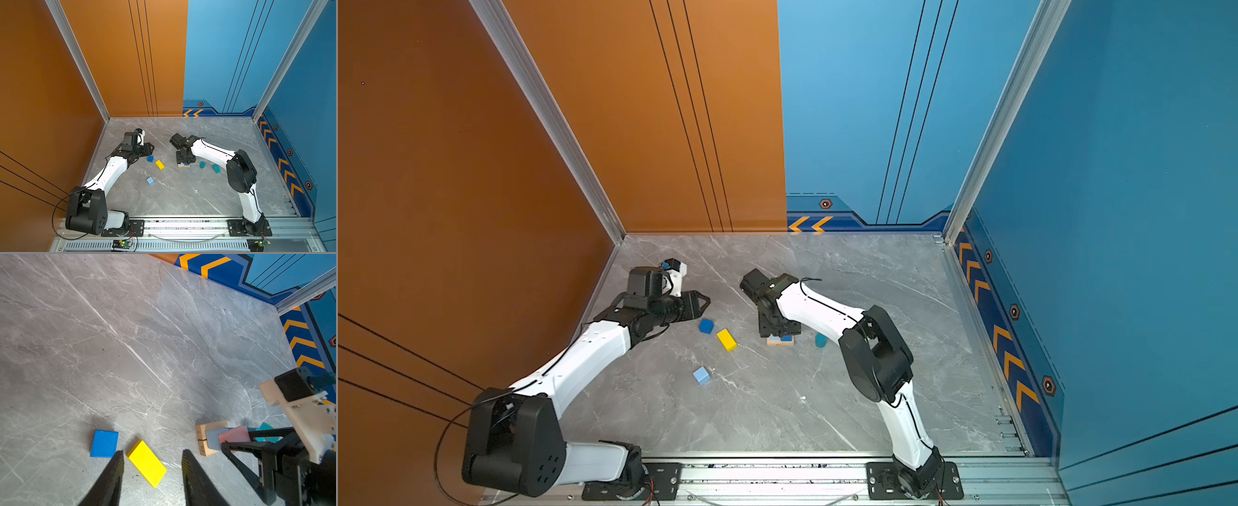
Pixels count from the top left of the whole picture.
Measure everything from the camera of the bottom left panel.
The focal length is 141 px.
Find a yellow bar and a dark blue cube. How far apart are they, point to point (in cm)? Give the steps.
Yellow bar: at (146, 464), depth ≈ 21.0 cm
Dark blue cube: at (104, 443), depth ≈ 18.1 cm
Difference across the image ≈ 6.7 cm
Depth difference = 21.0 − 18.1 = 2.9 cm
Distance = √(difference across the image² + depth difference²) = √(6.7² + 2.9²) = 7.3 cm
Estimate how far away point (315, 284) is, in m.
0.557
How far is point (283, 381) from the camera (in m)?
0.169
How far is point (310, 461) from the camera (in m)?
0.152
